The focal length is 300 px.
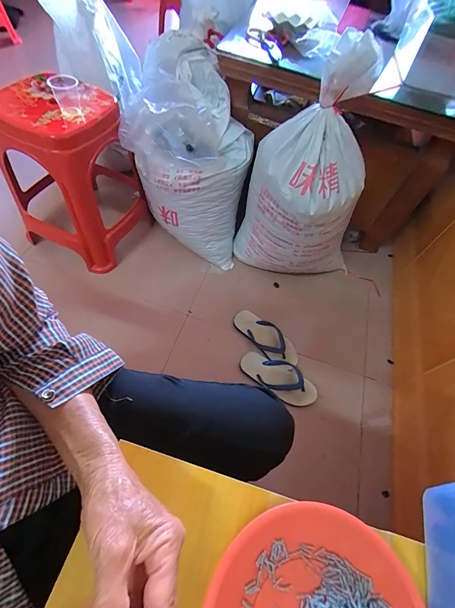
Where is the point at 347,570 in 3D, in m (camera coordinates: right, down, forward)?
(0.114, 0.253, 0.283)

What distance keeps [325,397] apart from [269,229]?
52.1cm

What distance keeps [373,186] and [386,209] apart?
0.100 meters

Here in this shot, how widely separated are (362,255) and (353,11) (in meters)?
0.736

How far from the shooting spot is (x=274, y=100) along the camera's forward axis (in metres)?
1.091

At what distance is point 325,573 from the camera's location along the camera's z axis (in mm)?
281

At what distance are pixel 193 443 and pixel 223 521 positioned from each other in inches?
5.15

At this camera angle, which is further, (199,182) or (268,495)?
(199,182)

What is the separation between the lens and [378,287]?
112.2 cm

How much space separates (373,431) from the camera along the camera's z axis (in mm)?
816

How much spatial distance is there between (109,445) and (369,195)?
42.32 inches

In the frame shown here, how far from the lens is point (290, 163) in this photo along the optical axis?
73.4 centimetres

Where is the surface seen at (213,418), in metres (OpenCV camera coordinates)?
(-0.020, 0.168, 0.437)

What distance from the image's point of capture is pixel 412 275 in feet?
3.370

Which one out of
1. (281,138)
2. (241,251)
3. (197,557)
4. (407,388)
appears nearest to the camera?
(197,557)

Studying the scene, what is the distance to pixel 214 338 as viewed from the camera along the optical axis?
929mm

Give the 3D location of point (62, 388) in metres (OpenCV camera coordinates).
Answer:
(-0.171, 0.087, 0.308)

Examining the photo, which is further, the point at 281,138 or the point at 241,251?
the point at 241,251

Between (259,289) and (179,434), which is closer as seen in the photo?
(179,434)

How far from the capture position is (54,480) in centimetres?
32.8

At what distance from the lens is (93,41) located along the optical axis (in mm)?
817

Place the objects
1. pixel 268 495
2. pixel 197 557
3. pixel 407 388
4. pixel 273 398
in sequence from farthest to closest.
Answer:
1. pixel 407 388
2. pixel 273 398
3. pixel 268 495
4. pixel 197 557

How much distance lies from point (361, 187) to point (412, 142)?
0.861 feet
